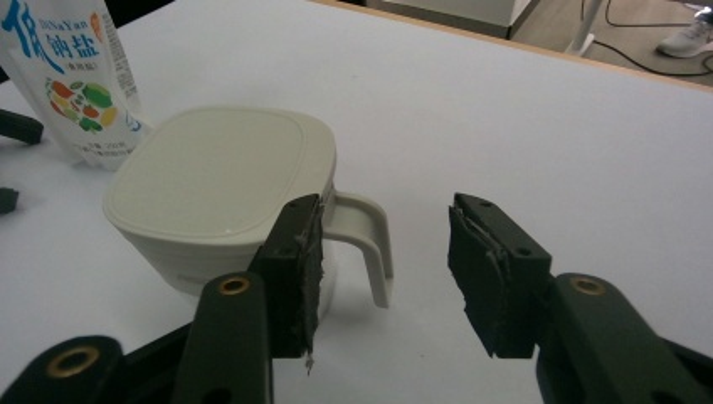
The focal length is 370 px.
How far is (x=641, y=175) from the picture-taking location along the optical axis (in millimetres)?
278

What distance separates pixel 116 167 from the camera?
318 millimetres

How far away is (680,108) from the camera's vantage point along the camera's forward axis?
32.3cm

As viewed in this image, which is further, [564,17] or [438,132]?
[564,17]

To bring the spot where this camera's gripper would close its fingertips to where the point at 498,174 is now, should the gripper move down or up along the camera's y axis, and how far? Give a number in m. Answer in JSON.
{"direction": "up", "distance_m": 0.028}

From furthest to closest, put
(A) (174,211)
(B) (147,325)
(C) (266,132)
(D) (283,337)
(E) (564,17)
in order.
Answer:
(E) (564,17), (B) (147,325), (C) (266,132), (A) (174,211), (D) (283,337)

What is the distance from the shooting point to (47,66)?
253 mm

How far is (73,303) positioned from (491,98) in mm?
374

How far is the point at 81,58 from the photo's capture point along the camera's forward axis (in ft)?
0.831

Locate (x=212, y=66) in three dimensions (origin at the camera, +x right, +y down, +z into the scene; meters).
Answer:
(-0.163, -0.154, 0.416)

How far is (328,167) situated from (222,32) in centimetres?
41.0

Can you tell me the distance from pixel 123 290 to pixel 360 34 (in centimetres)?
36.5

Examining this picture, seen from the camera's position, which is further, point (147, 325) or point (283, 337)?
point (147, 325)

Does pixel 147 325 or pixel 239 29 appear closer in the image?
pixel 147 325

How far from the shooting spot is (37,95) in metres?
0.271

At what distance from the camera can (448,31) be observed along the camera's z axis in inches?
17.15

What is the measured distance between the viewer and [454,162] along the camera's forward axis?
0.980 feet

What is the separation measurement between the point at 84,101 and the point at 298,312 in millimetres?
293

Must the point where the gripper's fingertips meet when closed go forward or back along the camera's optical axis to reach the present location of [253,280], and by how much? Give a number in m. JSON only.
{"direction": "back", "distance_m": 0.043}

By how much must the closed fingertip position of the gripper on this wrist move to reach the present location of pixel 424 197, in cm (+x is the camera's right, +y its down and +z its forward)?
(4.3, -0.9, 16.5)

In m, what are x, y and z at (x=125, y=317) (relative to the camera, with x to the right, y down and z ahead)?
(-0.147, 0.074, 0.232)

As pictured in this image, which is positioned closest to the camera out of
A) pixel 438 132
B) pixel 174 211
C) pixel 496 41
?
pixel 174 211

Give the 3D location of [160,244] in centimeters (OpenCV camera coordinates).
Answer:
(-7.1, 1.6, 13.2)

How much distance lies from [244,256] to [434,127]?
0.790 ft

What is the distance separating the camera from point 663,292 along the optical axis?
22.0 cm

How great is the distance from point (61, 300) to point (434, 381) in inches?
9.67

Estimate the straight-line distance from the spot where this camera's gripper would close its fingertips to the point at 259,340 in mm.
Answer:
63
